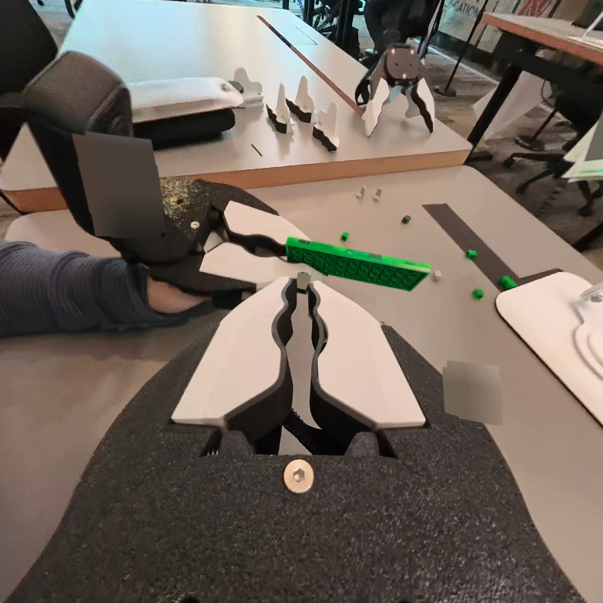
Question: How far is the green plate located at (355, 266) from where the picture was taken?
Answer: 7 inches

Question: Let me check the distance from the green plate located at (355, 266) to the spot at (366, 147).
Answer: 15 inches

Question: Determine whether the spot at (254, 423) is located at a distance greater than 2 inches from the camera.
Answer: yes

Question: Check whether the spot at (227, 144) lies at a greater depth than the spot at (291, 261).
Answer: yes

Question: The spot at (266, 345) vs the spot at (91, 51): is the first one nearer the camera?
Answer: yes

